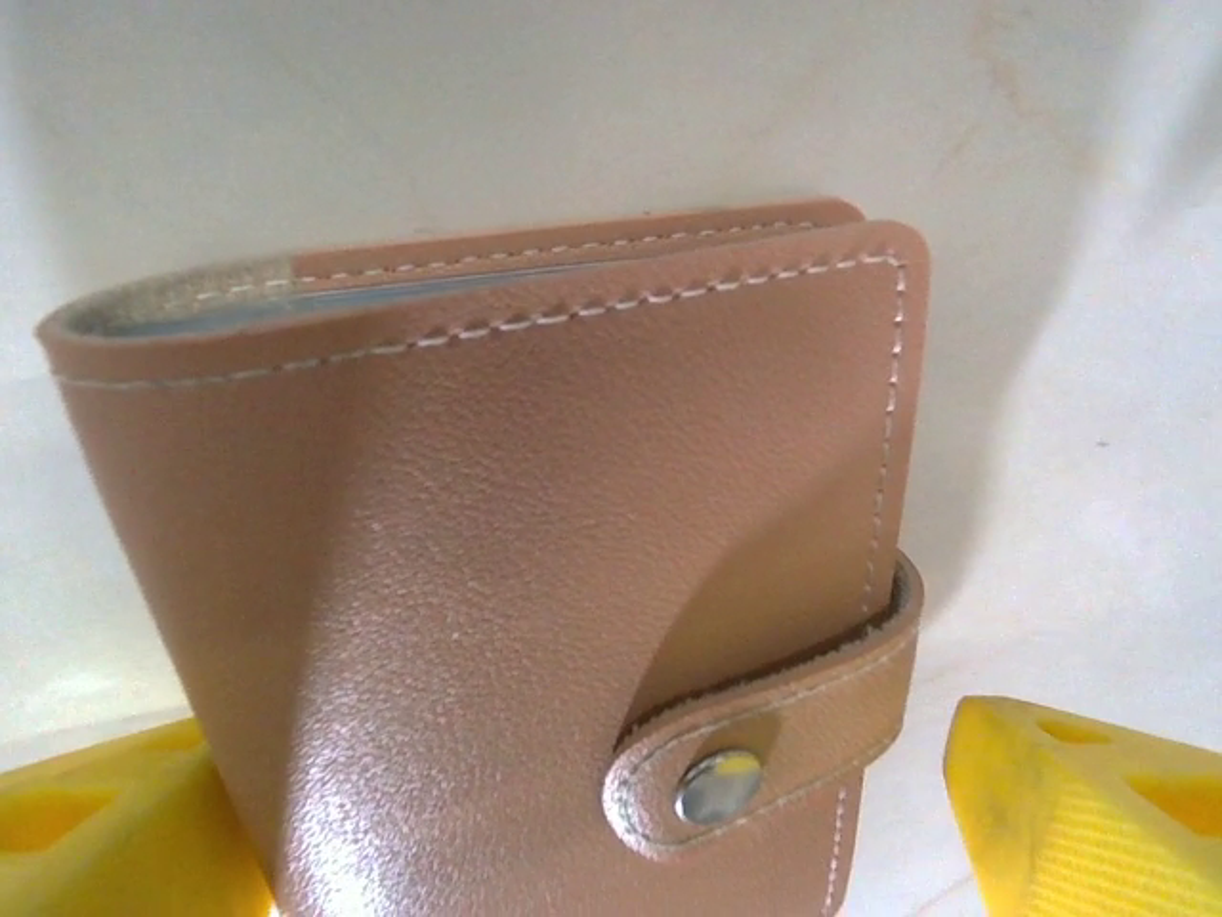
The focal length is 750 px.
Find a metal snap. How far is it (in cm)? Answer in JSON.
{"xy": [718, 786], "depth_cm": 8.0}
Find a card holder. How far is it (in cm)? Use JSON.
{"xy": [516, 554], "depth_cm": 6.5}
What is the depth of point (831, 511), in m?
0.07
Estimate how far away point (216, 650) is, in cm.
6.1
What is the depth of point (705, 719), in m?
0.08
